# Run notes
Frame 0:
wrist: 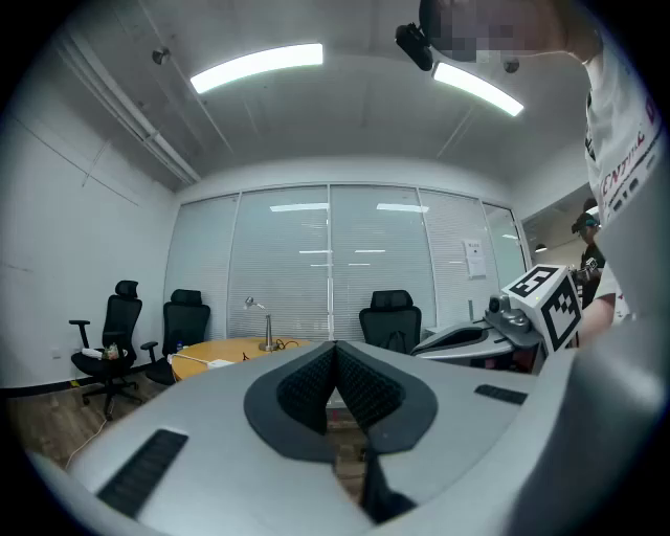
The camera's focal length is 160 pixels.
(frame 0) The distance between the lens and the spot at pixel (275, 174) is 175 cm.
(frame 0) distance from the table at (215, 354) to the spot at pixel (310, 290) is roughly 93 cm
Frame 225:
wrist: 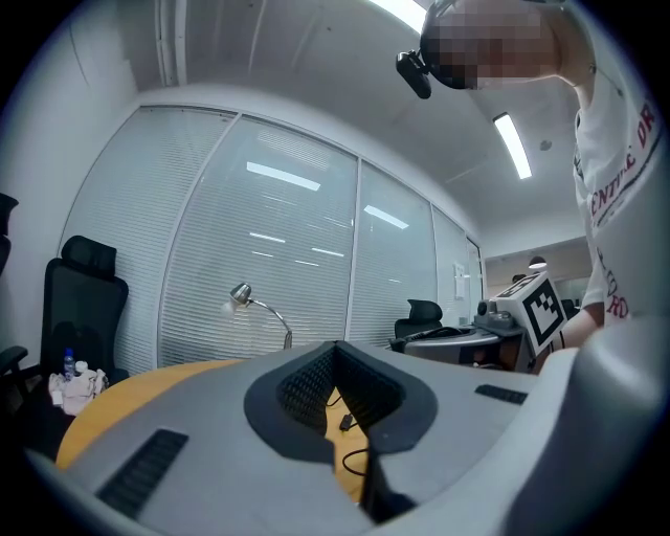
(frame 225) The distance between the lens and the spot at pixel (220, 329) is 67 cm.
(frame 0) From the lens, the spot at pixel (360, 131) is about 189 cm away.
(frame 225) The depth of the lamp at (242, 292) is 44 cm.
